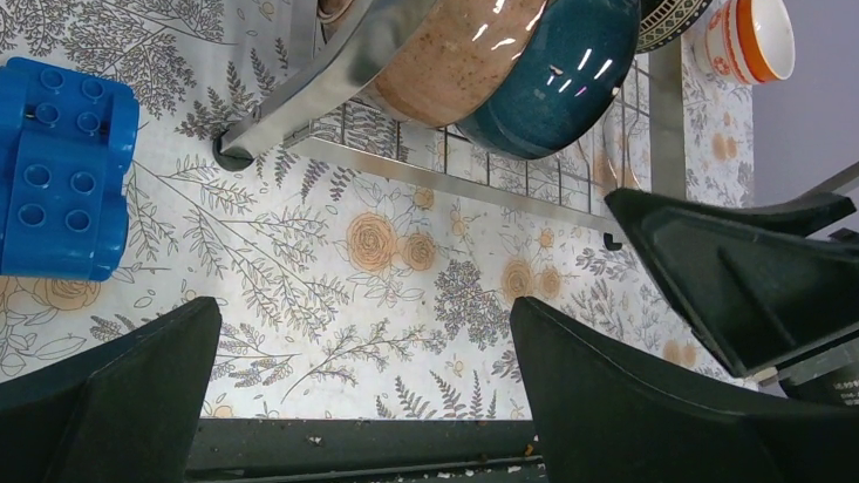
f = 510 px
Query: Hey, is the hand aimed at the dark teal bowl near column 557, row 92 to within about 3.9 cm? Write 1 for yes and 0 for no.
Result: 0
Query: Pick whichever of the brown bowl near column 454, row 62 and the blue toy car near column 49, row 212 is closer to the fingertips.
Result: the brown bowl
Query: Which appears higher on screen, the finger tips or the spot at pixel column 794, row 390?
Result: the finger tips
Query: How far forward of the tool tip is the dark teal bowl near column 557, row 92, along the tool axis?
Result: 13.5 cm
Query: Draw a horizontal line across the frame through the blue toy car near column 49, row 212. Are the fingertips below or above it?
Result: below
